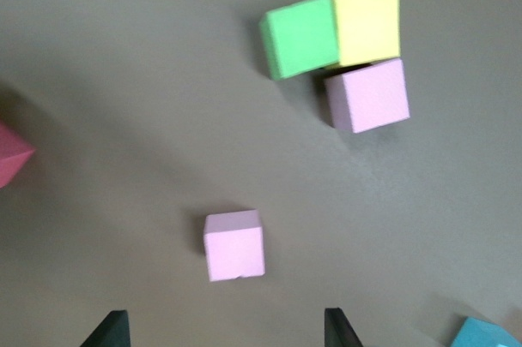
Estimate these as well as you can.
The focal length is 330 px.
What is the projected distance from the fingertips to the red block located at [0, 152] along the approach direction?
About 17.9 cm.
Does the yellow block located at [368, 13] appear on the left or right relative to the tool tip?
Right.
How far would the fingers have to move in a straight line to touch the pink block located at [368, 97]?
About 26.2 cm.
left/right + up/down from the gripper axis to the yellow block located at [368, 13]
Right: 12.5 cm, then up: 21.1 cm.
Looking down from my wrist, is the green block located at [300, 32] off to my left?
No.
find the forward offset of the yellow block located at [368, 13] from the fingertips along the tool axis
About 17.2 cm.
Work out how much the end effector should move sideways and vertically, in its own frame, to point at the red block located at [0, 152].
Left: 23.7 cm, then up: 8.0 cm.
